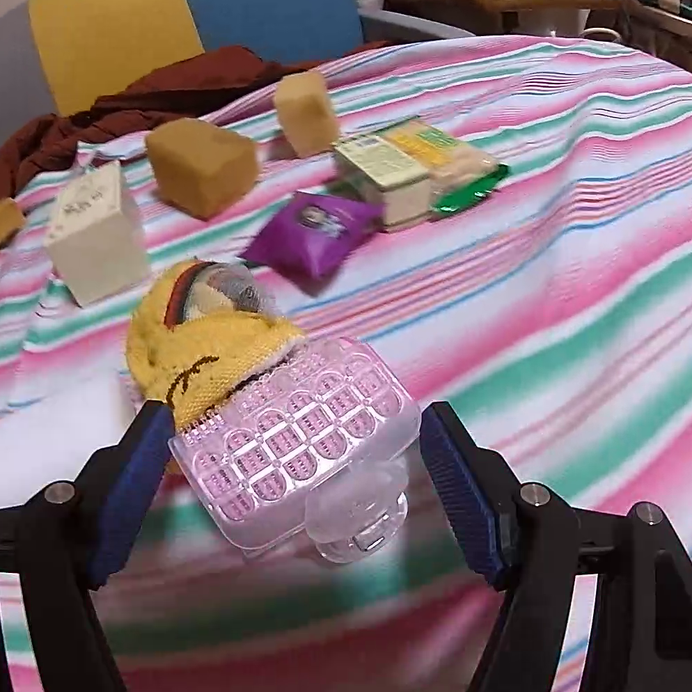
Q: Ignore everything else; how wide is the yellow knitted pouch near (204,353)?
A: 5.2 cm wide.
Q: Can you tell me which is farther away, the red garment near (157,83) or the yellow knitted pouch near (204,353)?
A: Farther: the red garment
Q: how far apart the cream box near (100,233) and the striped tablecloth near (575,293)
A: That's roughly 24.1 cm.
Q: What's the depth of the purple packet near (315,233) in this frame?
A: Its depth is about 20.1 cm.
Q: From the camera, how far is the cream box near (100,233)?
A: Depth: 22.1 cm.
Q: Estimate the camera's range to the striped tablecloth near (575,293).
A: Roughly 15.8 cm from the viewpoint.
